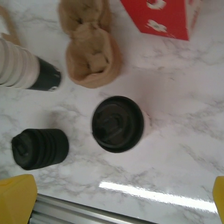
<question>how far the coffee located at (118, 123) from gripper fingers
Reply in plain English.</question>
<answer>It's 0.179 metres.</answer>
